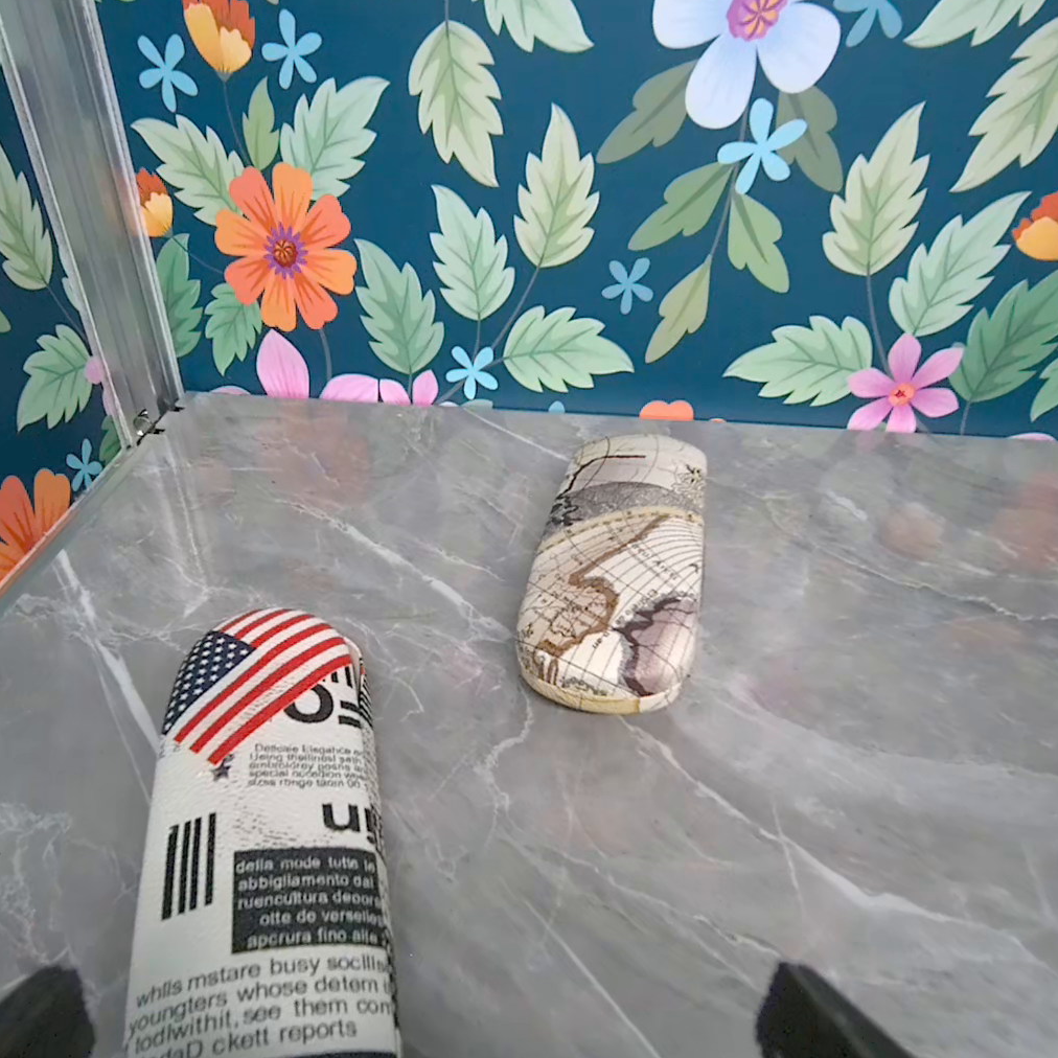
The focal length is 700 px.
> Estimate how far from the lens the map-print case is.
Close to 24.2 cm.
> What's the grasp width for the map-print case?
Probably around 5.8 cm.
